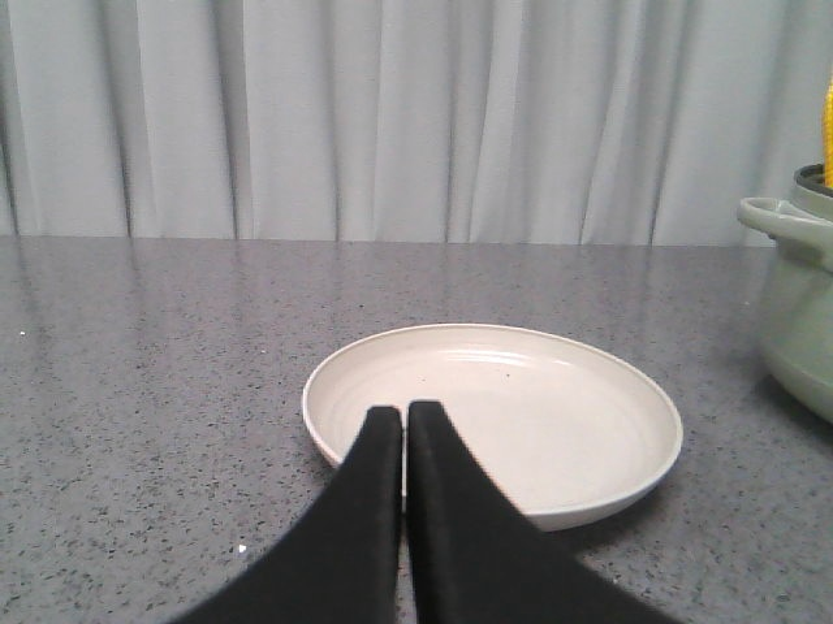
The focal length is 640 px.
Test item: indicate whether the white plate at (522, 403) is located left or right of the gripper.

Right

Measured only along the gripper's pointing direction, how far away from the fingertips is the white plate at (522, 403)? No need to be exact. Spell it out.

Twenty-three centimetres

